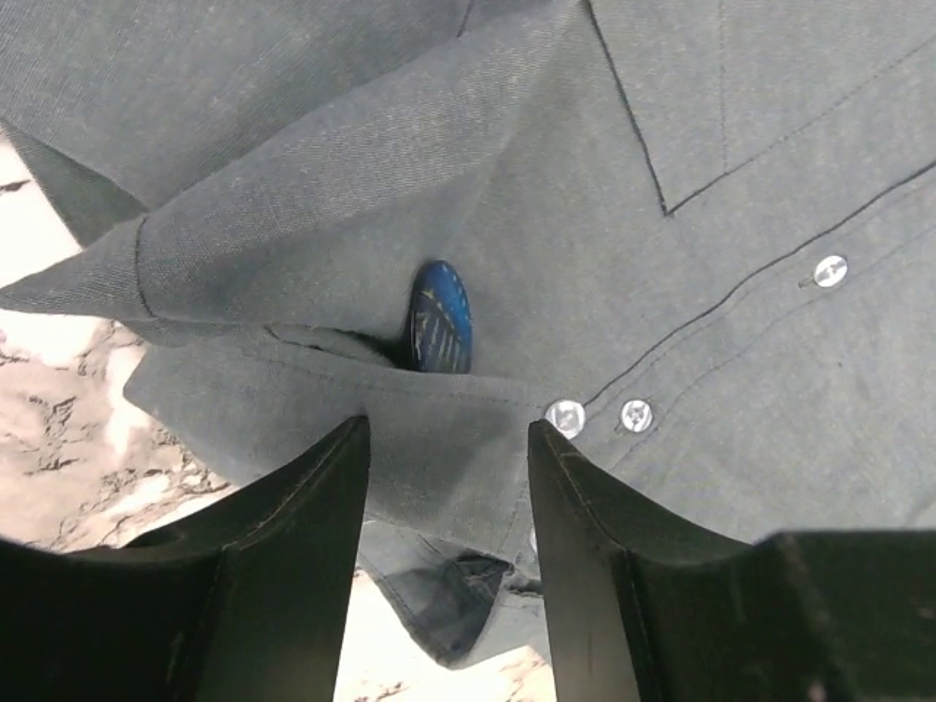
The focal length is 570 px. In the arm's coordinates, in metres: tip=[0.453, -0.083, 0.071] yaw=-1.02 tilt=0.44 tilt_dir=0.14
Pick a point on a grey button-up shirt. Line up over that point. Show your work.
Grey button-up shirt: pixel (638, 176)
Where the gripper would land: (444, 417)
Error right in the image ≈ 0.065 m
Error up in the image ≈ 0.055 m
Image right, in the arm's axes = (cos(yaw), sin(yaw)) = (cos(-1.02), sin(-1.02)) = (0.523, -0.852)
Image up, in the arm's axes = (-sin(yaw), cos(yaw)) = (0.852, 0.523)
Move = error right × image right + error up × image up = 0.065 × (0.523, -0.852) + 0.055 × (0.852, 0.523) = (0.081, -0.027) m
Goal = tip + move = (0.453, -0.083) + (0.081, -0.027) = (0.534, -0.110) m
Distance to move = √(0.081² + (-0.027)²) = 0.085 m
Lined up before moving (within 0.02 m)? 0.085 ≥ 0.02, so no
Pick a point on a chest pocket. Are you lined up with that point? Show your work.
Chest pocket: pixel (723, 79)
Where the gripper would land: (444, 417)
Error right in the image ≈ 0.088 m
Error up in the image ≈ 0.082 m
Image right, in the arm's axes = (cos(yaw), sin(yaw)) = (cos(-1.02), sin(-1.02)) = (0.523, -0.852)
Image up, in the arm's axes = (-sin(yaw), cos(yaw)) = (0.852, 0.523)
Move = error right × image right + error up × image up = 0.088 × (0.523, -0.852) + 0.082 × (0.852, 0.523) = (0.116, -0.032) m
Goal = tip + move = (0.453, -0.083) + (0.116, -0.032) = (0.569, -0.115) m
Distance to move = √(0.116² + (-0.032)²) = 0.120 m
Lined up (within 0.02 m)? 0.120 ≥ 0.02, so no
